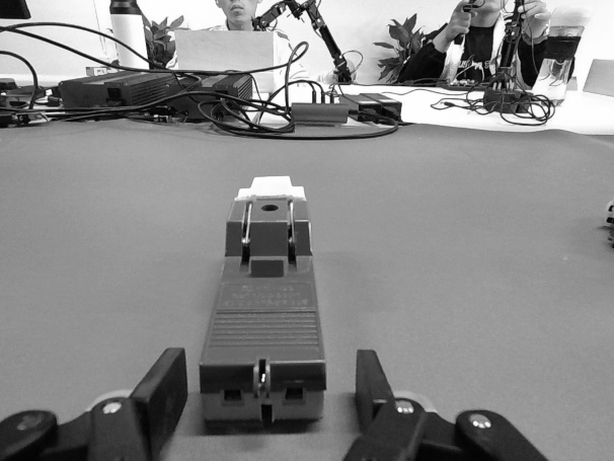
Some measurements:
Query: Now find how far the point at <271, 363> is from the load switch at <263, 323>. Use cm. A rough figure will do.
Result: 2 cm
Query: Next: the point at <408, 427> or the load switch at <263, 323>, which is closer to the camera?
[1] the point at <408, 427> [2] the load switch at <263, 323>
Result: 1
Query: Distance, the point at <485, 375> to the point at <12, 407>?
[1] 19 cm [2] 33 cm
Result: 1
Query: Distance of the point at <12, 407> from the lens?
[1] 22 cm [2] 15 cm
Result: 2
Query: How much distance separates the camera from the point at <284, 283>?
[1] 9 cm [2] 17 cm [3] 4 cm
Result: 2
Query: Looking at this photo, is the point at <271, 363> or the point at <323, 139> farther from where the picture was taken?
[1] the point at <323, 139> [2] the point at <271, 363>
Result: 1
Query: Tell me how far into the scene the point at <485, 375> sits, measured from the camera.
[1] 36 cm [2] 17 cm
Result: 2
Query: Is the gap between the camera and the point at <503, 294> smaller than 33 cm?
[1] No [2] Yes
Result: 2
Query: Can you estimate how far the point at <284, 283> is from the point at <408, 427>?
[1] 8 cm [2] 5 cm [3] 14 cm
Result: 1
